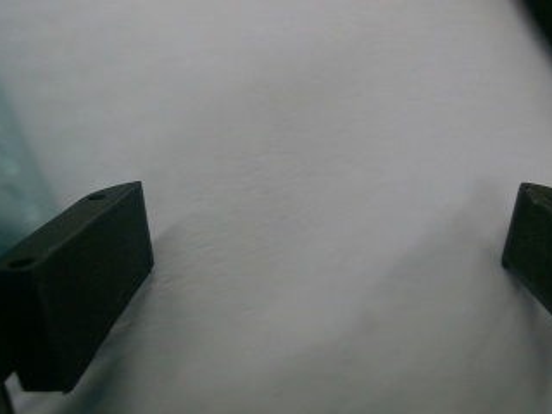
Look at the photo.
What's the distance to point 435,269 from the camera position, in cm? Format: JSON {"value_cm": 9.6}
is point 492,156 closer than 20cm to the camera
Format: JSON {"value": true}
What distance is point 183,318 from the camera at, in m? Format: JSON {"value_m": 0.098}
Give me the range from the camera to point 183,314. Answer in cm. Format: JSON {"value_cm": 9.8}
